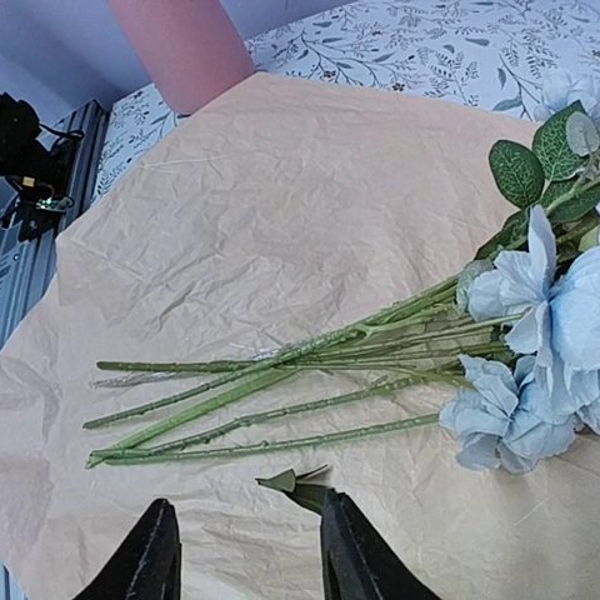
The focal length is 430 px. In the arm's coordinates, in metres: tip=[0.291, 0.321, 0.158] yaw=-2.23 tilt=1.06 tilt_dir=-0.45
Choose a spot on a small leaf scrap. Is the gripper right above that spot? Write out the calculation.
Small leaf scrap: pixel (293, 480)
Going straight down, the gripper lands at: (346, 527)
Offset right in the picture ≈ -0.022 m
Offset up in the picture ≈ 0.027 m
Picture right, in the arm's axes = (cos(yaw), sin(yaw)) = (cos(-2.23), sin(-2.23)) = (-0.612, -0.790)
Picture up, in the arm's axes = (-sin(yaw), cos(yaw)) = (0.790, -0.612)
Move = offset right · picture right + offset up · picture up = -0.022 · (-0.612, -0.790) + 0.027 · (0.790, -0.612) = (0.035, 0.001) m
Target = tip + move = (0.291, 0.321) + (0.035, 0.001) = (0.326, 0.322) m
Distance to move = √(0.035² + 0.001²) = 0.035 m
Lined up (within 0.02 m)? 0.035 ≥ 0.02, so no
